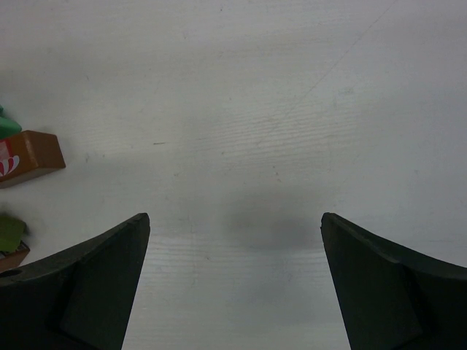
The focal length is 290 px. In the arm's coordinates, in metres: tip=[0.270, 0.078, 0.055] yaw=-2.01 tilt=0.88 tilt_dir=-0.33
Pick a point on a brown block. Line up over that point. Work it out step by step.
Brown block: at (30, 157)
Going straight down, the gripper lands at: (249, 203)
Gap right in the picture ≈ -0.156 m
Gap up in the picture ≈ 0.035 m
Picture right, in the arm's axes = (cos(yaw), sin(yaw)) = (cos(-2.01), sin(-2.01)) = (-0.425, -0.905)
Picture up, in the arm's axes = (-sin(yaw), cos(yaw)) = (0.905, -0.425)
Move = gap right · picture right + gap up · picture up = -0.156 · (-0.425, -0.905) + 0.035 · (0.905, -0.425) = (0.098, 0.126) m
New position = tip + move = (0.270, 0.078) + (0.098, 0.126) = (0.368, 0.204) m
Distance to move = √(0.098² + 0.126²) = 0.160 m
Lined up before the move (within 0.02 m)? 0.160 ≥ 0.02, so no
